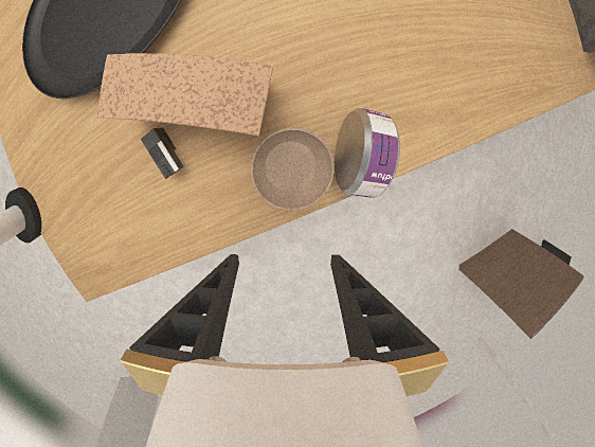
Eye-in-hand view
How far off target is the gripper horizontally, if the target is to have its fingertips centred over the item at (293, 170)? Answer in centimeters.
3.2 centimeters
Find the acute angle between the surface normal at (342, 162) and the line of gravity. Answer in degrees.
90 deg
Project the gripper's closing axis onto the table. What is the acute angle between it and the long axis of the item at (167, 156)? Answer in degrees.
61 deg
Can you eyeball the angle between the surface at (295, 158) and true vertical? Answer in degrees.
90 deg
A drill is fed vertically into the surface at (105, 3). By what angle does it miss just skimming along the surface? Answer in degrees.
90 deg
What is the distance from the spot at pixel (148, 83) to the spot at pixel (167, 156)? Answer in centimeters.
8.9 centimeters
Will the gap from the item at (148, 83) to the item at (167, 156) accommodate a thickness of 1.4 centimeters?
no
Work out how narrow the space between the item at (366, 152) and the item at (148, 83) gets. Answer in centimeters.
8.1 centimeters
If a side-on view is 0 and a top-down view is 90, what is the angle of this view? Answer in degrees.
65 deg
